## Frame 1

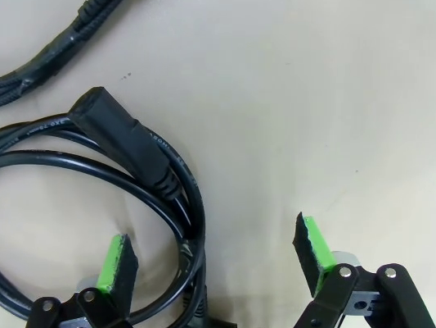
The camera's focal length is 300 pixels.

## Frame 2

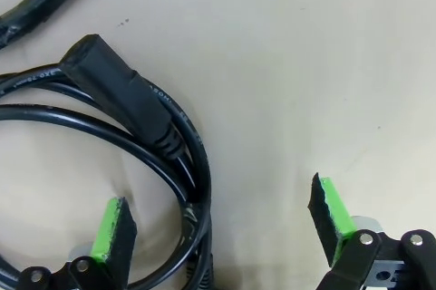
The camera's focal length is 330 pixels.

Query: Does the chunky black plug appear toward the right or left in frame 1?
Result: left
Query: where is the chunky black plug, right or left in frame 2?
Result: left
